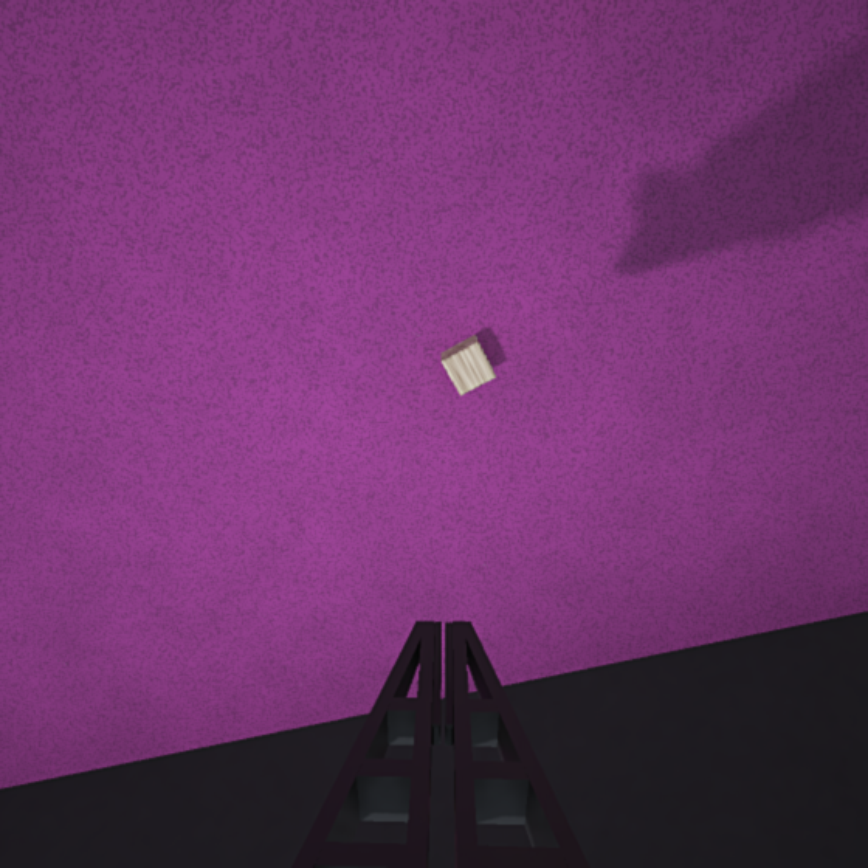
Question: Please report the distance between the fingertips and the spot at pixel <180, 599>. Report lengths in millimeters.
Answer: 405

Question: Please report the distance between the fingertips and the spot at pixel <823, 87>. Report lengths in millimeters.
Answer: 387

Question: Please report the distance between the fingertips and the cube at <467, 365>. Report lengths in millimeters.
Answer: 233

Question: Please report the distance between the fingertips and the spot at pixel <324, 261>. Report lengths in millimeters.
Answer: 280

